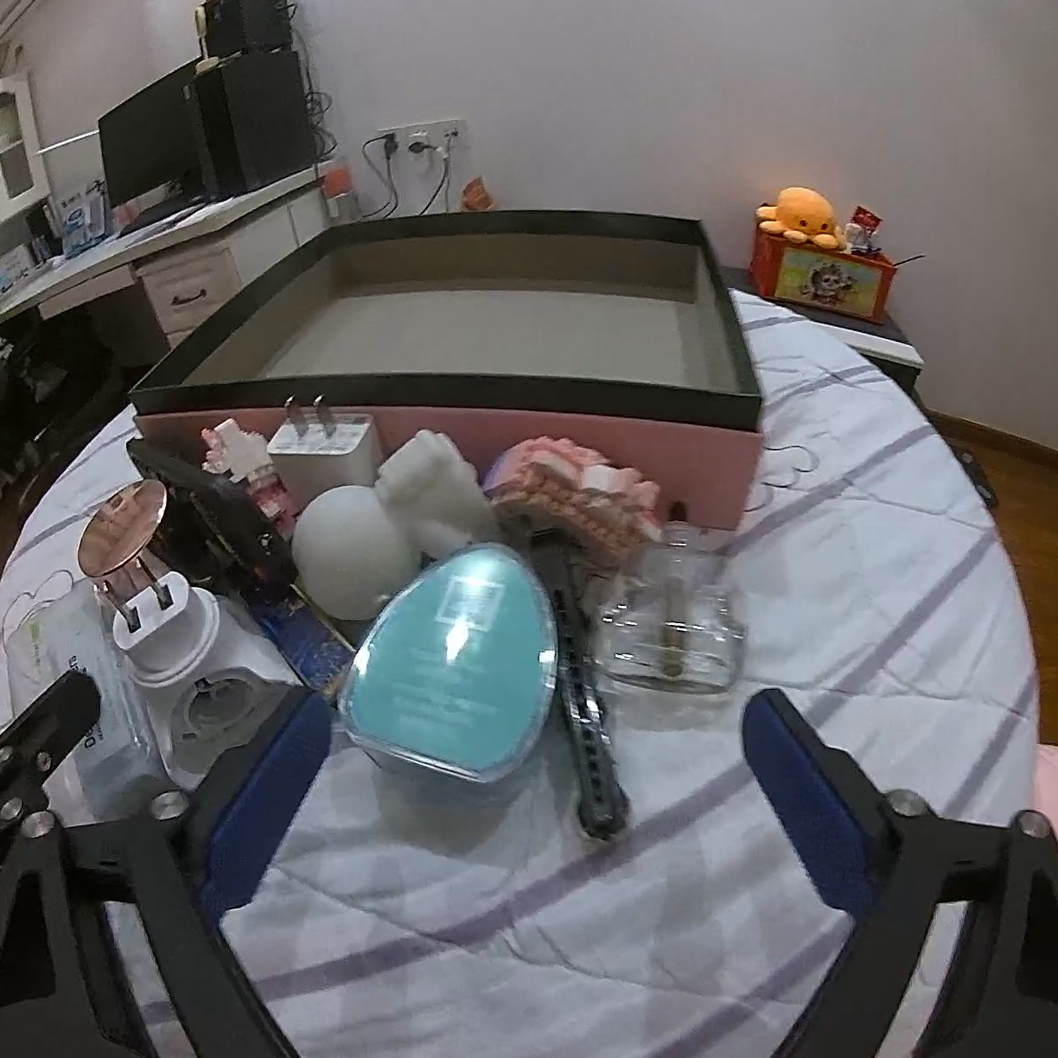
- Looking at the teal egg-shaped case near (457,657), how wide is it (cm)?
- Approximately 5.3 centimetres
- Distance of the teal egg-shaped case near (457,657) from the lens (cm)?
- Approximately 13.5 centimetres
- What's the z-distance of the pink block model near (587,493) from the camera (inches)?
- Approximately 6.2 inches
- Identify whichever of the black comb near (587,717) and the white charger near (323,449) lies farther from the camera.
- The white charger
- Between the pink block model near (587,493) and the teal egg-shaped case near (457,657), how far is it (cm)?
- Approximately 6.1 centimetres
